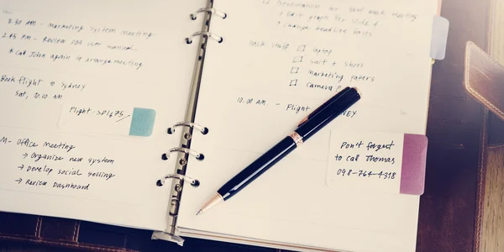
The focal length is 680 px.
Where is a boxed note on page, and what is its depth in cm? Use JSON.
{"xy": [377, 161], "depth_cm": 44.8}
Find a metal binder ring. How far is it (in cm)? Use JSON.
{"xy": [180, 177], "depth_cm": 44.4}
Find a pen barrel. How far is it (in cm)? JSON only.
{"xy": [257, 167], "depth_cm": 44.1}
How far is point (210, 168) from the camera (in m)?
0.45
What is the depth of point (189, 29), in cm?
47.4
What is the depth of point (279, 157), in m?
0.44
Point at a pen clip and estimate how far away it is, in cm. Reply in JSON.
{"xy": [322, 106], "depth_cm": 45.3}
